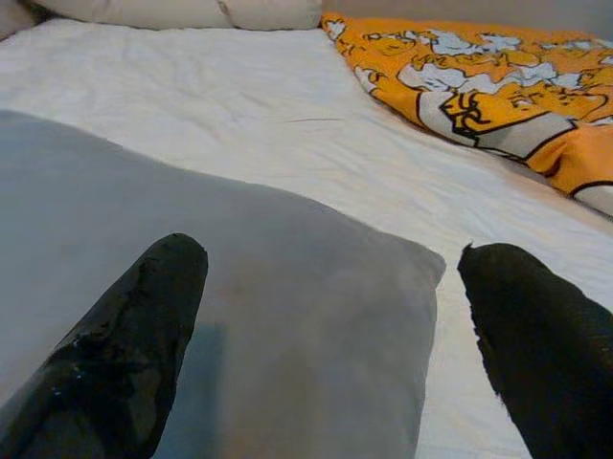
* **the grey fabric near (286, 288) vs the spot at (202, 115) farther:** the spot at (202, 115)
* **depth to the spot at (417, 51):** 87 cm
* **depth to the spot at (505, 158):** 53 cm
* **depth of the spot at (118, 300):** 7 cm
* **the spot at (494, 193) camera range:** 47 cm
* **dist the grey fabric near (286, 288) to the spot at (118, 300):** 9 cm
